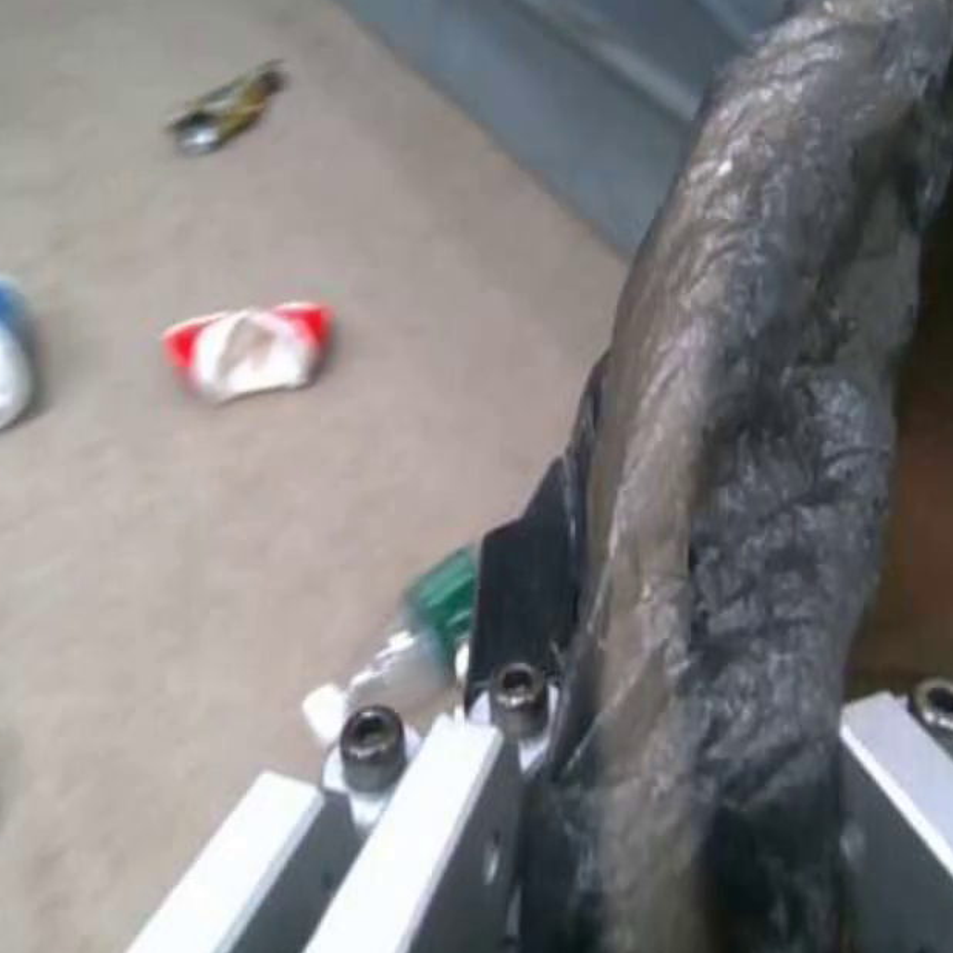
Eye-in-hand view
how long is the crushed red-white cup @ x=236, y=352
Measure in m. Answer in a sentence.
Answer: In real life, the crushed red-white cup @ x=236, y=352 is about 0.138 m long.
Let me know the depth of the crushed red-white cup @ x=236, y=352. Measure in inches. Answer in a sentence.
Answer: The range from the camera to the crushed red-white cup @ x=236, y=352 is 26.9 in.
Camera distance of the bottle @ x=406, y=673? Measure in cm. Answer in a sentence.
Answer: The bottle @ x=406, y=673 has a depth from the camera of 53.5 cm.
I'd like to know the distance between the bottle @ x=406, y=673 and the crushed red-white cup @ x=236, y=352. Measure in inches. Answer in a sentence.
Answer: The direct distance between the bottle @ x=406, y=673 and the crushed red-white cup @ x=236, y=352 works out to 11.8 in.
